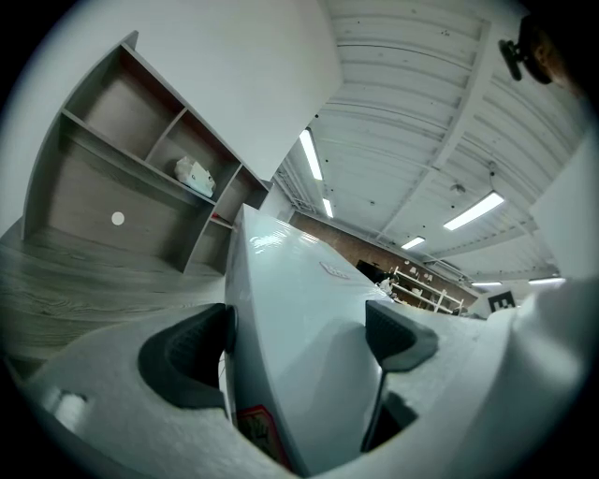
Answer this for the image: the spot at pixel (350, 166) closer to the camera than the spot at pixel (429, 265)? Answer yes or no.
yes
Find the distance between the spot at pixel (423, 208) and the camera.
2.3 m
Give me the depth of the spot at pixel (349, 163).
2.4 m
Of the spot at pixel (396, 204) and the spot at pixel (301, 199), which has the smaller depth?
the spot at pixel (396, 204)
